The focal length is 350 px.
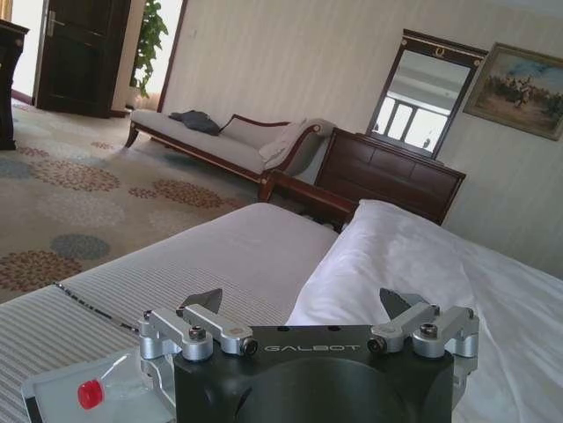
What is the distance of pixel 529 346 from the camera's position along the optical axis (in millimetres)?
687

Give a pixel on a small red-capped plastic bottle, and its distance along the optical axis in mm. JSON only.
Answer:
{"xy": [89, 393], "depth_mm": 436}

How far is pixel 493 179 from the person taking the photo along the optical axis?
311.1 cm

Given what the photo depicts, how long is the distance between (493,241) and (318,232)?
8.176 ft

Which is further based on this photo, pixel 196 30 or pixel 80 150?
pixel 196 30

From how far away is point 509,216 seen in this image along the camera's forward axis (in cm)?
311.9

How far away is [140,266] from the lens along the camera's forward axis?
2.707 feet

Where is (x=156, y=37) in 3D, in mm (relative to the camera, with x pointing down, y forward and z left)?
(-2231, 4328, 1586)

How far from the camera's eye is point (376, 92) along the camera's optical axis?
328.2 centimetres

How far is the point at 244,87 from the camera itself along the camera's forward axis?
3.646 m

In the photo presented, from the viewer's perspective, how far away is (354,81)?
10.904 ft

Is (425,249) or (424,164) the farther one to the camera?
(424,164)

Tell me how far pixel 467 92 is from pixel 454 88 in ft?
0.405

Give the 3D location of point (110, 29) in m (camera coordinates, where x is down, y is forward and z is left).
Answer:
(-2.074, 3.846, 1.922)

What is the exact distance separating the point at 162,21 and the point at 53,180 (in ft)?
9.951

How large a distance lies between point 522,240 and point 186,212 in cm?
294.1

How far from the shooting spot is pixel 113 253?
1.642 m
